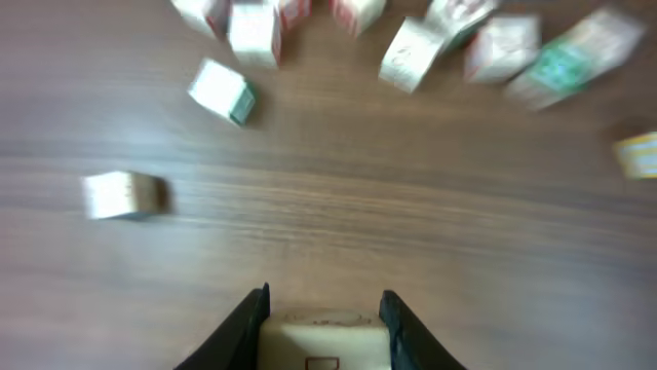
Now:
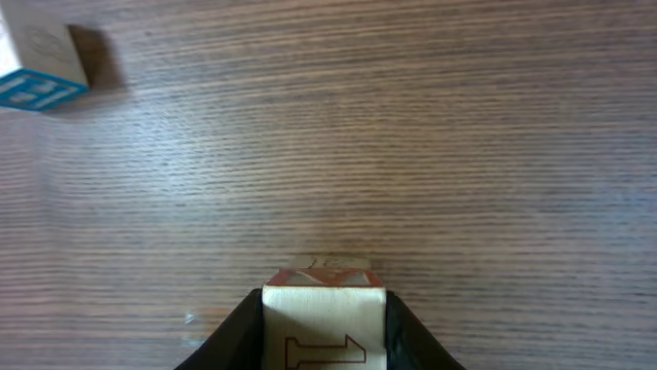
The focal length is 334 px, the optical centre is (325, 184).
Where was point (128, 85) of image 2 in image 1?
[179, 215]
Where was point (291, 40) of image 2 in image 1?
[272, 208]
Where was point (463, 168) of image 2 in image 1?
[351, 291]
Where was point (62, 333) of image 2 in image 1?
[107, 353]
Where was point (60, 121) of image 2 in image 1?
[135, 227]
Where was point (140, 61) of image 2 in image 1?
[188, 203]
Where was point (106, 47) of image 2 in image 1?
[171, 192]
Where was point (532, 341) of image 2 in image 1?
out of view
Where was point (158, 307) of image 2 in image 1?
[170, 345]
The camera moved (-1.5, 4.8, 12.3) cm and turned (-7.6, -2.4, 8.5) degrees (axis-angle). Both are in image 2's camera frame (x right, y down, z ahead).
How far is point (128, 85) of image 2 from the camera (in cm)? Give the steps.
Same point in image 1: (179, 215)
Lens distortion: small
Corrected for the turn = (179, 215) rotated by (7.6, 2.4, -8.5) degrees = (199, 190)
Disparity in y = 190 − 85 = 105 px
Pixels from centre = 190 − 184 = 6 px
Depth = (focal length × move down − pixels from centre × move ahead) ÷ disparity = (334 × 4.8 − 6 × 12.3) ÷ 105 = (1603.2 − 73.8) ÷ 105 = 1529.4 ÷ 105 = 14.6 cm
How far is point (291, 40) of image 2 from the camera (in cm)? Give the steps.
Same point in image 1: (272, 208)
Lens distortion: small
Corrected for the turn = (272, 208) rotated by (7.6, 2.4, -8.5) degrees = (287, 170)
Disparity in y = 170 − 40 = 130 px
Pixels from centre = 170 − 184 = -14 px
Depth = (focal length × move down − pixels from centre × move ahead) ÷ disparity = (334 × 4.8 − (-14) × 12.3) ÷ 130 = (1603.2 − (-172.2)) ÷ 130 = 1775.4 ÷ 130 = 13.7 cm
